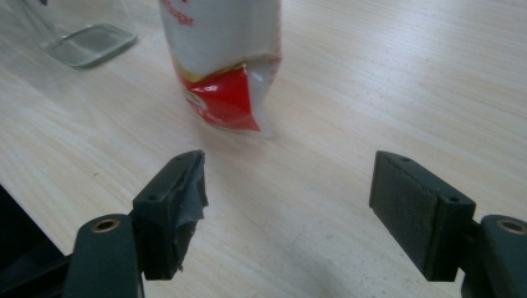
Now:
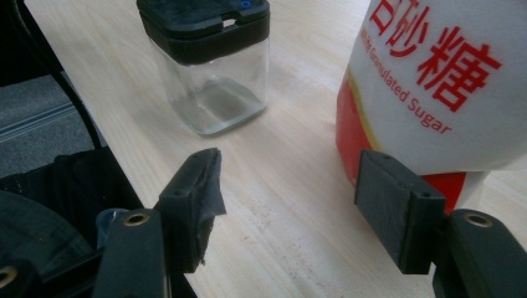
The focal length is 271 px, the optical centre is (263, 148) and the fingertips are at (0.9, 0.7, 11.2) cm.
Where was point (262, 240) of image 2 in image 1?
[112, 172]
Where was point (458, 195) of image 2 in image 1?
[248, 99]
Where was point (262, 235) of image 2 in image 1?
[112, 169]
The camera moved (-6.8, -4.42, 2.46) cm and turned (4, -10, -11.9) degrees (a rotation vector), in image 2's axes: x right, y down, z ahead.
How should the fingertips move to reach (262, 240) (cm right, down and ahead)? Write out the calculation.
In image 1: (112, 172)
Lens distortion: small
Corrected for the turn = (112, 172) rotated by (-4, 10, 11.9) degrees = (165, 164)
Disparity in x = 165 - 262 = -97 px
Pixels from centre = 165 - 263 = -98 px
Depth = (focal length × move right - pixels from centre × move ahead) / disparity = (271 × (-6.8) - (-98) × 2.46) / (-97) = (-1842.8 - (-241.08)) / (-97) = -1601.72 / (-97) = 16.5 cm
Right of the camera = (x - centre x) × depth / focal length = (262 - 263) × 16.5 / 271 = -0.1 cm
Down from the camera = (y - centre y) × depth / focal length = (240 - 148) × 16.5 / 271 = 5.6 cm
Offset = (right, down, depth) - fingertips = (-0.1, 5.6, 16.5) - (0.9, 0.7, 11.2) = (-1.0, 4.9, 5.3) cm
Between the fingers? no
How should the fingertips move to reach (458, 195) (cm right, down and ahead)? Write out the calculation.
In image 1: (248, 99)
Lens distortion: small
Corrected for the turn = (248, 99) rotated by (-4, 10, 11.9) degrees = (304, 121)
Disparity in x = 304 - 458 = -154 px
Pixels from centre = 304 - 263 = 41 px
Depth = (focal length × move right - pixels from centre × move ahead) / disparity = (271 × (-6.8) - 41 × 2.46) / (-154) = (-1842.8 - 100.86) / (-154) = -1943.66 / (-154) = 12.6 cm
Right of the camera = (x - centre x) × depth / focal length = (458 - 263) × 12.6 / 271 = 9.1 cm
Down from the camera = (y - centre y) × depth / focal length = (195 - 148) × 12.6 / 271 = 2.2 cm
Offset = (right, down, depth) - fingertips = (9.1, 2.2, 12.6) - (0.9, 0.7, 11.2) = (8.2, 1.5, 1.4) cm
Between the fingers? no
